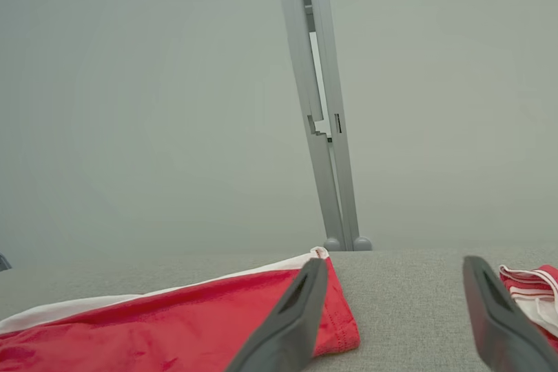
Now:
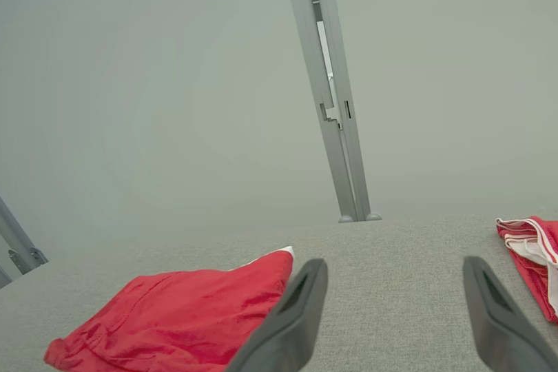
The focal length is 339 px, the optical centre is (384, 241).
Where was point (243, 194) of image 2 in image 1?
[220, 209]
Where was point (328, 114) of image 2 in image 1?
[317, 127]
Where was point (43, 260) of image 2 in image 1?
[6, 265]
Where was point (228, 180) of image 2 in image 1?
[204, 193]
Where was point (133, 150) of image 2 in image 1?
[104, 154]
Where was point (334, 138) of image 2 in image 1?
[322, 153]
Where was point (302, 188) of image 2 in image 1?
[284, 205]
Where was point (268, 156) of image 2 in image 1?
[249, 169]
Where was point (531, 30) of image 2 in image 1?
[544, 47]
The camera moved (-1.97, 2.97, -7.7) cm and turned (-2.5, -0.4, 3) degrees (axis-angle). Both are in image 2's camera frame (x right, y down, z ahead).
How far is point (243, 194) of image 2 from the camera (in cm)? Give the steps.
Same point in image 1: (220, 209)
Lens distortion: small
Without the rotation = (220, 209) rotated by (2.5, 0.4, -3) degrees = (220, 203)
Disparity in x = 220 − 243 = -23 px
Pixels from centre = 220 − 384 = -164 px
Depth = (focal length × move right − pixels from centre × move ahead) / disparity = (339 × (-1.97) − (-164) × (-7.7)) / (-23) = (-667.83 − 1262.8) / (-23) = -1930.63 / (-23) = 83.9 cm
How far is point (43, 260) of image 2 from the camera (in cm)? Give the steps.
Same point in image 1: (6, 265)
Lens distortion: too large to triangulate
Estimated depth ≈ 100.5 cm
